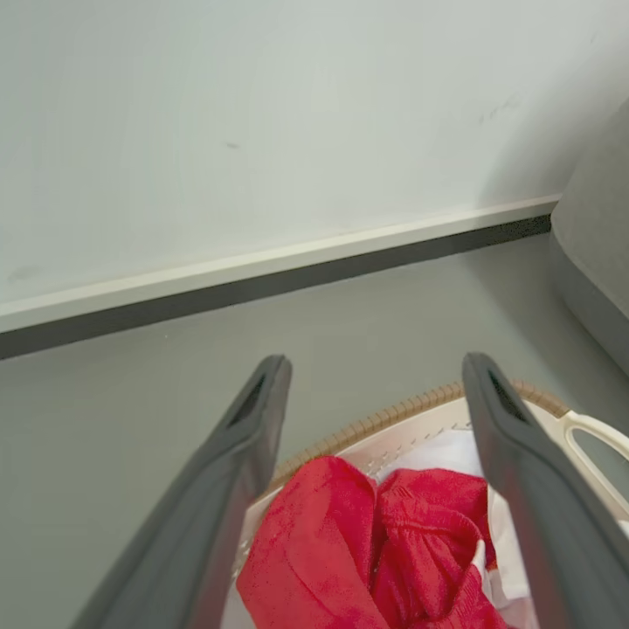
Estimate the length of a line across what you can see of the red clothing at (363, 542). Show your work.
Real span ≈ 15.4 cm
Edges: (253, 542), (489, 542)
Span in the image = 489 − 253 = 236 px
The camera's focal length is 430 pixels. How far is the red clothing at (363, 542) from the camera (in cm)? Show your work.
Depth = focal length × real span ÷ span in the image = 430 × 15.4 ÷ 236 = 28.1 cm
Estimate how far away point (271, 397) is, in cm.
9.0
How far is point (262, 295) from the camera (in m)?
0.529
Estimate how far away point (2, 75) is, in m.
0.271
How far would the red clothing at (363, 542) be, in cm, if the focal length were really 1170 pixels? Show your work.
Depth = focal length × real span ÷ span in the image = 1170 × 15.4 ÷ 236 = 76.3 cm
